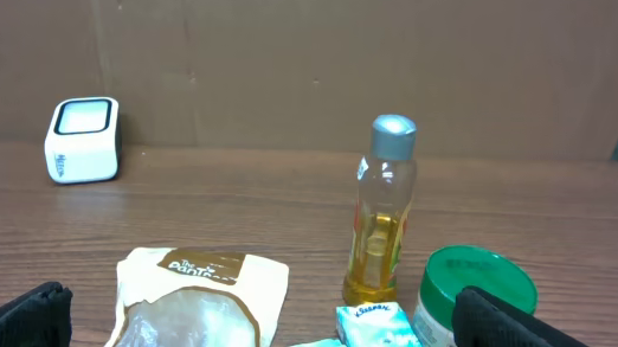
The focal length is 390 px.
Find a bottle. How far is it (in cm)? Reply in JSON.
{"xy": [387, 165], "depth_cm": 27.6}
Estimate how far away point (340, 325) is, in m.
0.29
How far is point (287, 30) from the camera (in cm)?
55.7
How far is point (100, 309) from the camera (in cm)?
32.7
